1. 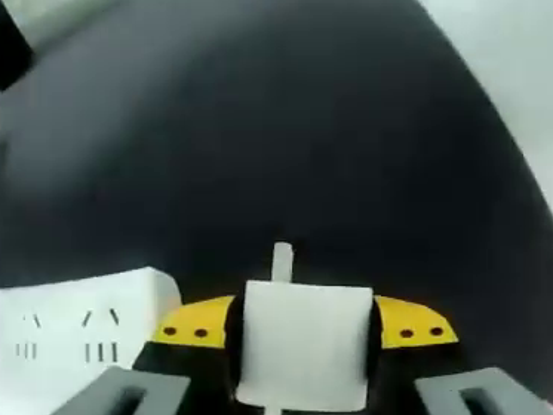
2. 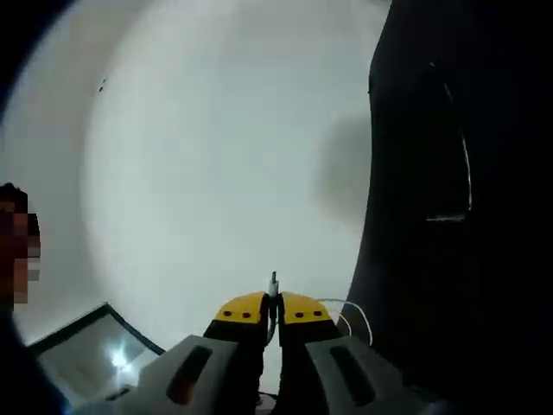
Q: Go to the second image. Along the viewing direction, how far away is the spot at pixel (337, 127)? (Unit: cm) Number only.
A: 40.9
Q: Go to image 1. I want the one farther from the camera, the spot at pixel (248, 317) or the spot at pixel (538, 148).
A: spot at pixel (538, 148)
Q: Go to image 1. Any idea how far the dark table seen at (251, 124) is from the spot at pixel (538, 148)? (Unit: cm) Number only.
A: 16.7
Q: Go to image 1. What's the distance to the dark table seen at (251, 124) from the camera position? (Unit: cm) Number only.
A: 16.9
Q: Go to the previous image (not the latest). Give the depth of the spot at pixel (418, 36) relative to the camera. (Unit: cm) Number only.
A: 19.0
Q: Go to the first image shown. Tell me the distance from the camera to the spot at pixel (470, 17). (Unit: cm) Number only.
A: 14.6
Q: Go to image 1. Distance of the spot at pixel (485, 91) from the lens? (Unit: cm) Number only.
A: 16.3
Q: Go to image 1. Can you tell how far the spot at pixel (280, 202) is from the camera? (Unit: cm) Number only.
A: 15.0
